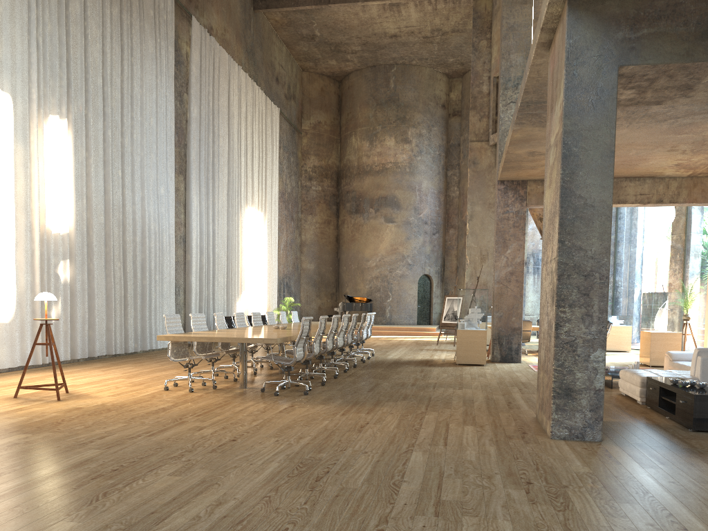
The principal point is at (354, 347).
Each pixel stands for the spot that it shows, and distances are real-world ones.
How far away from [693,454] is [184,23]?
16.0 metres

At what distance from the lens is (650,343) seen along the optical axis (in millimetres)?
12514

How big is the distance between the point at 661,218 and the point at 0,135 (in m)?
17.6

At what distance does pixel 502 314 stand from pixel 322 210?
1667 cm

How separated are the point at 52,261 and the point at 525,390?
836 cm

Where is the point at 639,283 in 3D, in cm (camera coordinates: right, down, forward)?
(1305, -295, 2774)

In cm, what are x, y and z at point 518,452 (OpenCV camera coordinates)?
(135, 86, 498)

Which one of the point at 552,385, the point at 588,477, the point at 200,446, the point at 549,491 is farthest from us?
the point at 552,385

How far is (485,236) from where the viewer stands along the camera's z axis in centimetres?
1968

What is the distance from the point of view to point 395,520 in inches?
132

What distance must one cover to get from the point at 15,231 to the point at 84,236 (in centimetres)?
180

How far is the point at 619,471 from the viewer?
445cm

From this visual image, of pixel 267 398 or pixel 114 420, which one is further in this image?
pixel 267 398

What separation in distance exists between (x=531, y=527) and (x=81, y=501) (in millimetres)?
2590

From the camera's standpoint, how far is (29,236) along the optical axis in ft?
33.5

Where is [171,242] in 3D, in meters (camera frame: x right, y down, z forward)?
(-4.52, -2.60, 15.03)

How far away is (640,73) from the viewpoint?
5358 millimetres

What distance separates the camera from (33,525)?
3206mm

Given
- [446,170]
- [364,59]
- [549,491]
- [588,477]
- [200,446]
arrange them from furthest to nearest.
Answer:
[446,170]
[364,59]
[200,446]
[588,477]
[549,491]

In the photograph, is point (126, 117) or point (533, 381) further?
point (126, 117)

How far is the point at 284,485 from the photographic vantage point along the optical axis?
3.97m

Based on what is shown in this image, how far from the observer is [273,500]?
12.0 feet

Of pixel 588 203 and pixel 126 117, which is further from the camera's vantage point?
pixel 126 117
